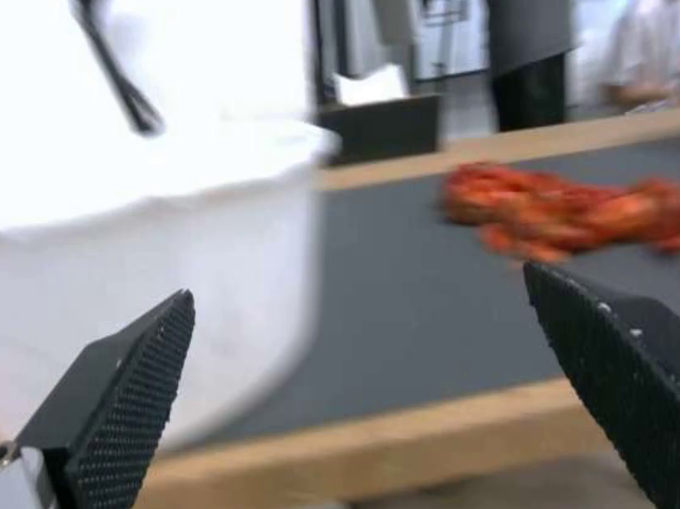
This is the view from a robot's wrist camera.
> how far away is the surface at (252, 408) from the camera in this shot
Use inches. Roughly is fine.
7 inches
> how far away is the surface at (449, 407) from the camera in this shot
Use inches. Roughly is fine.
7 inches
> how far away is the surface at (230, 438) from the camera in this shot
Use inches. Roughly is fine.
7 inches
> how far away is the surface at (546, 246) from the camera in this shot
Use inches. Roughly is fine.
12 inches
